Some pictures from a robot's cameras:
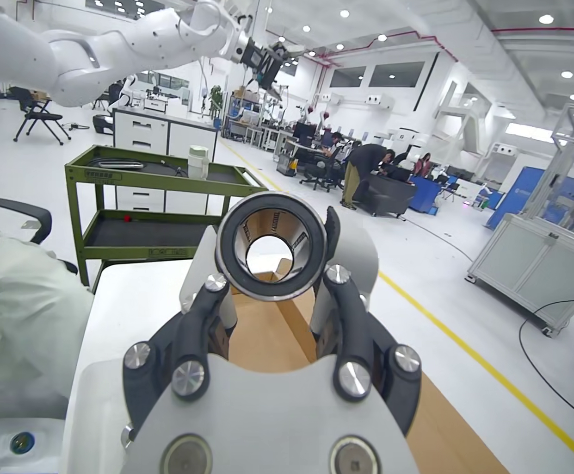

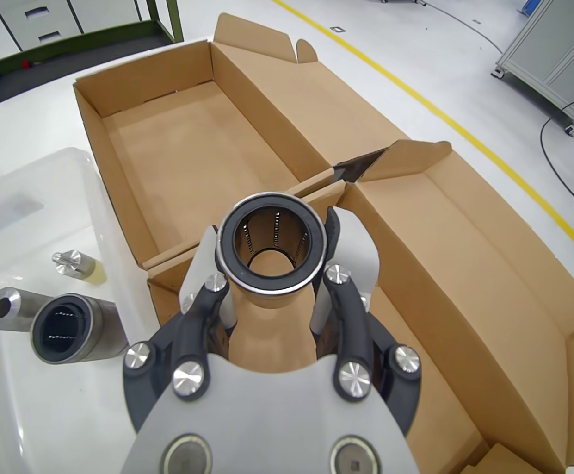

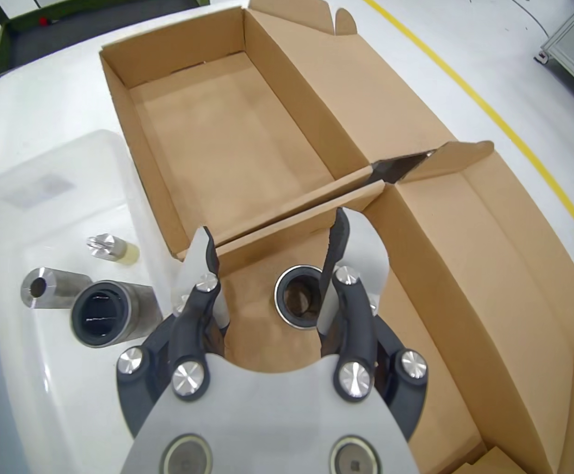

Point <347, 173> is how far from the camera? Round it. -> roughly 0.3 metres
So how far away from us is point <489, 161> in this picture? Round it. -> roughly 0.3 metres
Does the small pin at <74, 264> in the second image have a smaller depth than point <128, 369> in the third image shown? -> no
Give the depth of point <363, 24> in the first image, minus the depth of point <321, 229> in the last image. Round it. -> 4.2 metres
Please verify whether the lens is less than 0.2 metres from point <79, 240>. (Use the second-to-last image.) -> no
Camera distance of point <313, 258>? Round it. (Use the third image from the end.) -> roughly 0.1 metres
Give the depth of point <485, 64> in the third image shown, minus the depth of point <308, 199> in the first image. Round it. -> -2.1 metres
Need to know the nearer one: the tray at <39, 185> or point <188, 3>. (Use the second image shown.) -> the tray at <39, 185>
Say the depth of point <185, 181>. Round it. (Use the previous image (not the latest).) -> roughly 0.3 metres
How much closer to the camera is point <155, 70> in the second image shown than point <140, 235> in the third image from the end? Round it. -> 0.7 metres
